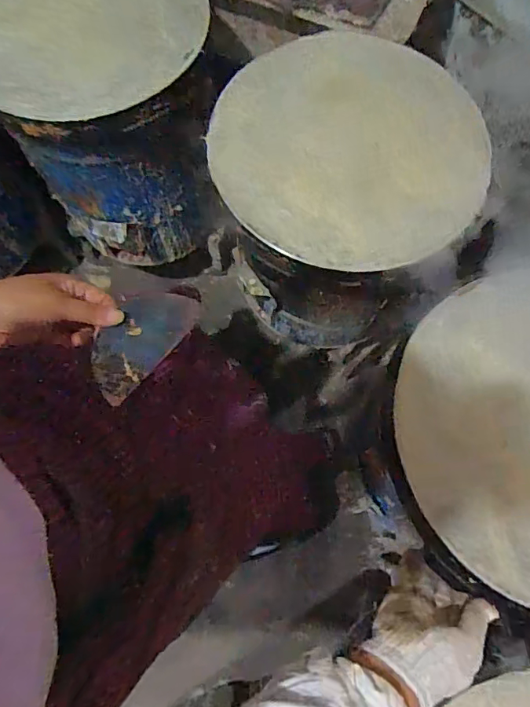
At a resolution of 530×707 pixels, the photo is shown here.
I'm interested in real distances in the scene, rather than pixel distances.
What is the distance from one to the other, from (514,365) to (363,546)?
71.0 cm

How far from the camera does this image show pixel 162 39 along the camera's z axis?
0.703 m

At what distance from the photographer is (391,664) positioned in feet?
1.390

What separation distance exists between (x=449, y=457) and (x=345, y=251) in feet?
0.897

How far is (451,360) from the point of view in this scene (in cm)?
55.9

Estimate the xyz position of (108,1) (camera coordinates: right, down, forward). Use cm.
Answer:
(-24.5, -55.4, 71.8)

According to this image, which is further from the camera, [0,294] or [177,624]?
[177,624]

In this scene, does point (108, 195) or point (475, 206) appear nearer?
point (475, 206)

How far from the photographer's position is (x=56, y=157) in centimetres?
74.9

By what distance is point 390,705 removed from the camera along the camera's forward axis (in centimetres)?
39.0

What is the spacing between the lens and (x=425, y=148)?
2.080 ft

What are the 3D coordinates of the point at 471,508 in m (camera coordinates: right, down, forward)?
(0.225, 0.167, 0.523)

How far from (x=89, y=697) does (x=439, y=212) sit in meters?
0.658

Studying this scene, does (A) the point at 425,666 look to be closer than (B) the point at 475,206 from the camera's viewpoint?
Yes

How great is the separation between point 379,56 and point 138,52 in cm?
36.3

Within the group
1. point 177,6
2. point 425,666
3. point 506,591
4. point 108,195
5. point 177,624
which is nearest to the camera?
point 425,666

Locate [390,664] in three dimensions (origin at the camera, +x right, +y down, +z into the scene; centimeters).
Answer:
(10.9, 26.6, 42.4)

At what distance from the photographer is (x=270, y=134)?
0.647 metres

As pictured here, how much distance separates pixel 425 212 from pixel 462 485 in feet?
1.104

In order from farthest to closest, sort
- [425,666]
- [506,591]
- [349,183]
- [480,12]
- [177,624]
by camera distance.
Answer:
1. [480,12]
2. [349,183]
3. [177,624]
4. [506,591]
5. [425,666]

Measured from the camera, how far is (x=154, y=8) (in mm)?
713

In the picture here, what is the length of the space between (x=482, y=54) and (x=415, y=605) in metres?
1.095

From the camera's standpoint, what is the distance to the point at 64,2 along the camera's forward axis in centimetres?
72.7
